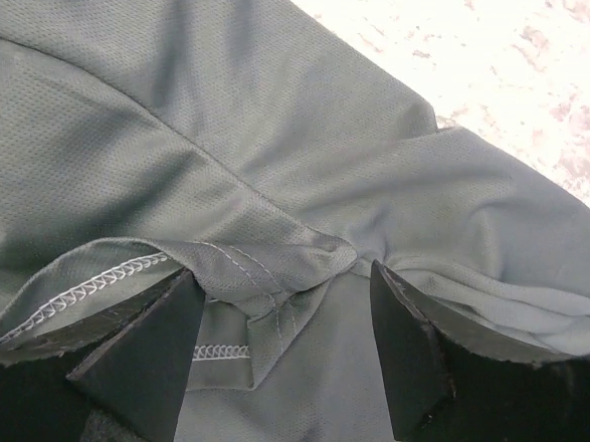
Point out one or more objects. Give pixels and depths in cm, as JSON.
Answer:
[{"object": "stitched hem", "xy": [261, 272], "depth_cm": 15.0}]

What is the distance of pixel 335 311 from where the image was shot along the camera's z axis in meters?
0.180

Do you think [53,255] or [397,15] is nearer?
[53,255]

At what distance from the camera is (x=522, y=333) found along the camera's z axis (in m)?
0.195

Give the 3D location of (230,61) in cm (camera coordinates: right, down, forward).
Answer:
(-2.8, -6.9, 17.2)

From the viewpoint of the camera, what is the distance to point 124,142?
14.9 cm

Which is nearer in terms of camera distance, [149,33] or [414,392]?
[414,392]

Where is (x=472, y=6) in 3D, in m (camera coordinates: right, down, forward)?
(0.090, -0.109, 0.198)

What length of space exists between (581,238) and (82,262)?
237 millimetres

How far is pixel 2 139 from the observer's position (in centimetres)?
12.7

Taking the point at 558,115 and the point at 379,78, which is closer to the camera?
the point at 379,78

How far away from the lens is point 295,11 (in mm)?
179

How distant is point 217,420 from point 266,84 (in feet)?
0.484

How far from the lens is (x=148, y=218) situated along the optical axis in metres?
0.161

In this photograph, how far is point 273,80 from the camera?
177 millimetres

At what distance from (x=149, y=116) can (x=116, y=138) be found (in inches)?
0.59

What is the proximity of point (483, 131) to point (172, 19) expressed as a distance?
0.503ft

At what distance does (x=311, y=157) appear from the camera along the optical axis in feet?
0.586
